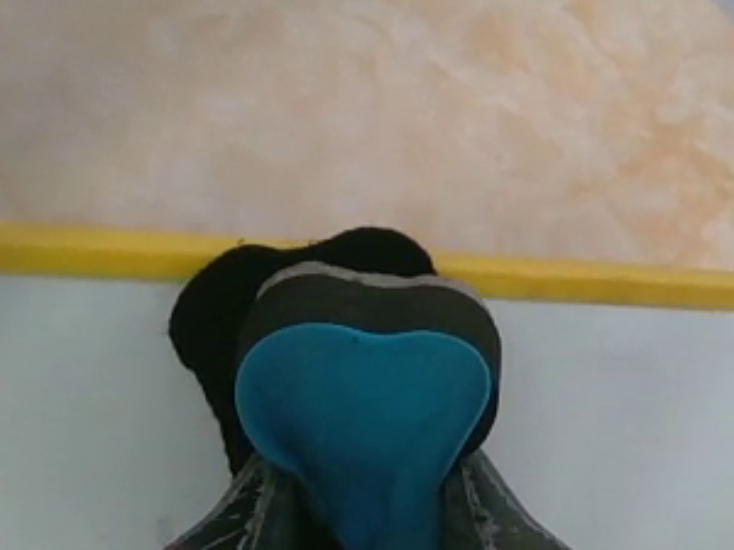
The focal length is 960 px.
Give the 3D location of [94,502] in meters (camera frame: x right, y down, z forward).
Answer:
(-0.042, 0.035, 0.147)

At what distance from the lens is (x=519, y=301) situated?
0.153 metres

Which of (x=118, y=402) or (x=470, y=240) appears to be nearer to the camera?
(x=118, y=402)

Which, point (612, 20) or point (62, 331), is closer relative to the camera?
point (62, 331)

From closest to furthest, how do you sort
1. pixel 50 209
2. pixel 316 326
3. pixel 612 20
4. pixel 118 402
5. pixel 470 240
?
pixel 316 326, pixel 118 402, pixel 50 209, pixel 470 240, pixel 612 20

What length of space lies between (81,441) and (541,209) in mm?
269

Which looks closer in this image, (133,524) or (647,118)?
(133,524)

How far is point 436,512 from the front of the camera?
0.123 m

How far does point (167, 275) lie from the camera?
0.428ft

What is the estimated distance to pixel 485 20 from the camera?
408mm

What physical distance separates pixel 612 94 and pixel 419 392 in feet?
1.063

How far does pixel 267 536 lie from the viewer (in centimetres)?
10.4

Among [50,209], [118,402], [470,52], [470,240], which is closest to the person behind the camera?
[118,402]

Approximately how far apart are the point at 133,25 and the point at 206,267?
0.827ft

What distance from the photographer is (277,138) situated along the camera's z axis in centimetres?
35.7

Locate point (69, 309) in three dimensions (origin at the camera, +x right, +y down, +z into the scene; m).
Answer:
(-0.040, 0.005, 0.130)

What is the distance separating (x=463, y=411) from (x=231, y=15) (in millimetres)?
285

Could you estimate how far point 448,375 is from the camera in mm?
118

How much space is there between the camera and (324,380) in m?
0.120

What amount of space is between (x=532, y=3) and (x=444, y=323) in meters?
0.329

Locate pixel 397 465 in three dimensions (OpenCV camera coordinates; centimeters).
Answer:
(0.4, 2.5, 12.2)

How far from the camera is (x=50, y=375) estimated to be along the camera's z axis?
0.134 m

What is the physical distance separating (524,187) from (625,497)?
0.721 feet
